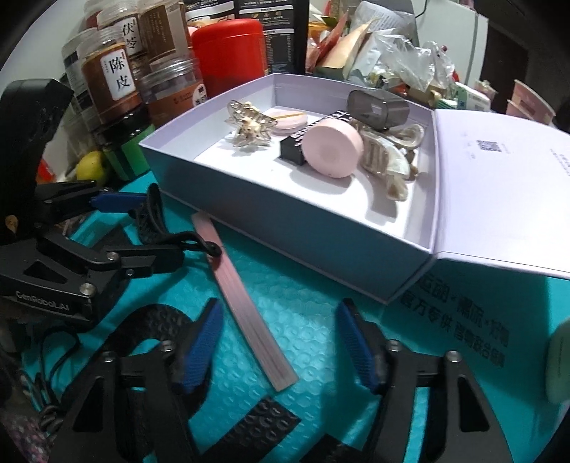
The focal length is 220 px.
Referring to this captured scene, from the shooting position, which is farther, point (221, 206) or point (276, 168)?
point (276, 168)

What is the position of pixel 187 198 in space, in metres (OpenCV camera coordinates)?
(-0.077, -0.037, 0.166)

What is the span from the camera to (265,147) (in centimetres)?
21.6

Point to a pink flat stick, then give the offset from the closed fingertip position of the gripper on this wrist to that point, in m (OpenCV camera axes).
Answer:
[246,299], offset (-0.020, -0.006, -0.014)

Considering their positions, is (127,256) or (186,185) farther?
(186,185)

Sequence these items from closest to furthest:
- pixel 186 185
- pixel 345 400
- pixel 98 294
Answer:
1. pixel 98 294
2. pixel 345 400
3. pixel 186 185

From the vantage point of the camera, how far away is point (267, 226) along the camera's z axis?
12.8 cm

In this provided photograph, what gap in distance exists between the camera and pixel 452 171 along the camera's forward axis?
0.318 feet

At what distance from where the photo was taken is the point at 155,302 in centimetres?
12.8

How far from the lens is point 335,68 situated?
0.25 m

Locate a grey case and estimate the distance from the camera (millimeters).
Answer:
[378,107], 145 millimeters

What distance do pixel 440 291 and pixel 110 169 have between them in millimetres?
372

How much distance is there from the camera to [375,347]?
74 millimetres

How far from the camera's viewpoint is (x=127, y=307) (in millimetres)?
125

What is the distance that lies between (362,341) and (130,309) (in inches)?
5.81

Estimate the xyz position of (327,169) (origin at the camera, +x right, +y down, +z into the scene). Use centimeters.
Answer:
(4.0, -6.2, 17.5)

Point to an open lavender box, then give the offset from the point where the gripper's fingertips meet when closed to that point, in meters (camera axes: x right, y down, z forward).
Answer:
(249, 199), offset (-0.018, -0.060, -0.012)

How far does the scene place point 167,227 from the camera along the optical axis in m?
0.17

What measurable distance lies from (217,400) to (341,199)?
0.540 ft

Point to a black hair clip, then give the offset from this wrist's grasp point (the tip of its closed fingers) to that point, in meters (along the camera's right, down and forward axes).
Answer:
[153, 217], offset (-0.096, -0.055, 0.015)

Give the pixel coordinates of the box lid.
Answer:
[499,185]

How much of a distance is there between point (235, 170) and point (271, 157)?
3.9 cm

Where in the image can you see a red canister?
[228,50]
